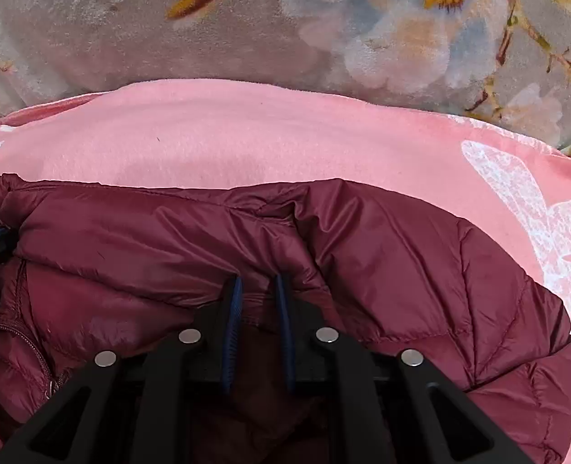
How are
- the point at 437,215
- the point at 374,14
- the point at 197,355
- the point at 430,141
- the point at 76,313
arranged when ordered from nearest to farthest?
the point at 197,355, the point at 76,313, the point at 437,215, the point at 374,14, the point at 430,141

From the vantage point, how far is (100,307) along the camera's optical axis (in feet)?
0.34

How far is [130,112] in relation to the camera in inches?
7.33

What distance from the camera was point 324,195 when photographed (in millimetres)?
126

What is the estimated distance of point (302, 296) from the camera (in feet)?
0.37

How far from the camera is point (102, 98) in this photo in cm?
20.8

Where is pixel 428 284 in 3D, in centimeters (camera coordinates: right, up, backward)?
(6.3, -2.4, -11.0)

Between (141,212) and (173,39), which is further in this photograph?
(173,39)

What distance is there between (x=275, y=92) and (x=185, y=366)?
222 mm

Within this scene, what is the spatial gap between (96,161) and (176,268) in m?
0.11

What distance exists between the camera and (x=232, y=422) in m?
0.08

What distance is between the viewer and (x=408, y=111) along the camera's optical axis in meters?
0.24

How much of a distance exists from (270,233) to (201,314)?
0.05 m

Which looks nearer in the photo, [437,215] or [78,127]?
[437,215]

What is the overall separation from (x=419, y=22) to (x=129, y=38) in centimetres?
24.9

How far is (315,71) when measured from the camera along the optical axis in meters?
0.22

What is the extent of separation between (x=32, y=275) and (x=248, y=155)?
15.0 cm

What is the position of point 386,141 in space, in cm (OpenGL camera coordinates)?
(8.0, 6.9, -20.0)

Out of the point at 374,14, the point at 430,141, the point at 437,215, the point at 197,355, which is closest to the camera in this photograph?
the point at 197,355

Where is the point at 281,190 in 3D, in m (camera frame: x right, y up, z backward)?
(-0.002, 0.020, -0.130)

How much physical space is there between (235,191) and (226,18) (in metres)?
0.15

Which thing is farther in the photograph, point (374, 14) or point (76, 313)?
point (374, 14)

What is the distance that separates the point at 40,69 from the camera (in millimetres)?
173
